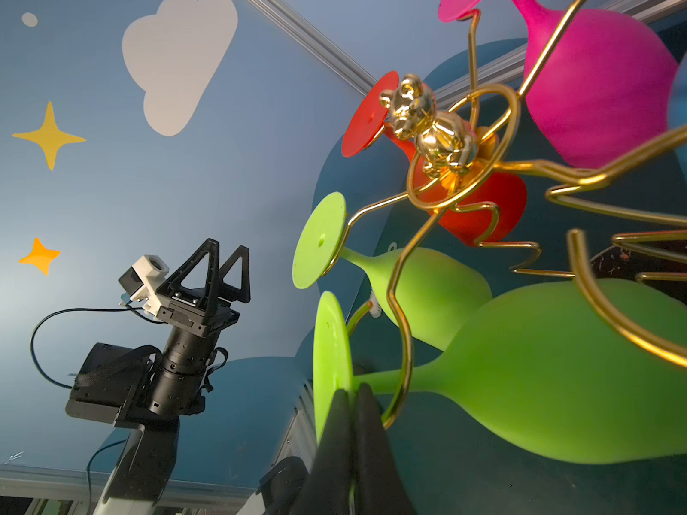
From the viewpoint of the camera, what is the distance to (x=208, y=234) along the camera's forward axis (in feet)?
2.17

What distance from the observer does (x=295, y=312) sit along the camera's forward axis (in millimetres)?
775

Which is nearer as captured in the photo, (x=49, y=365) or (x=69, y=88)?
(x=69, y=88)

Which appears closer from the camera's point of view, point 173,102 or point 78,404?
point 78,404

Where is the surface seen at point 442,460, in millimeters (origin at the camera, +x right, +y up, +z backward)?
(133, -255, -410)

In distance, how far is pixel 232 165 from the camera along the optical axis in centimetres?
65.6

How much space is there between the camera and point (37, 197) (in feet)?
1.75

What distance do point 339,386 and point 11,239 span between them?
0.75 metres

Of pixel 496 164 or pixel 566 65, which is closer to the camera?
pixel 496 164

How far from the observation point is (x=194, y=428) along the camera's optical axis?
71.9cm

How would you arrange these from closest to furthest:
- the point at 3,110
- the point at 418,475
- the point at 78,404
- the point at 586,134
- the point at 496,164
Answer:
the point at 496,164
the point at 586,134
the point at 78,404
the point at 418,475
the point at 3,110

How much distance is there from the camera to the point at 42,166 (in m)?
0.53

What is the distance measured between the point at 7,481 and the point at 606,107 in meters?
1.00

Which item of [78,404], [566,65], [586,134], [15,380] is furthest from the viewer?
[15,380]

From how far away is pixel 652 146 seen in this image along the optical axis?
0.219 ft

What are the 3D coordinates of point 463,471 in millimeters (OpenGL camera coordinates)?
(150, -249, -382)

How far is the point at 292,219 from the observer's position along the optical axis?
28.78 inches

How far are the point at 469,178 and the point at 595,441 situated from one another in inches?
4.33

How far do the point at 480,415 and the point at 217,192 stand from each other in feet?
2.18

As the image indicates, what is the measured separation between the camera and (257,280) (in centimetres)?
72.2

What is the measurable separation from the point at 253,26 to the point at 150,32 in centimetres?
20.8

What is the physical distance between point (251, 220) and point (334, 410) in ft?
2.17

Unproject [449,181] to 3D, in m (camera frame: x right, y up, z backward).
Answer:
(0.057, 0.039, -0.152)
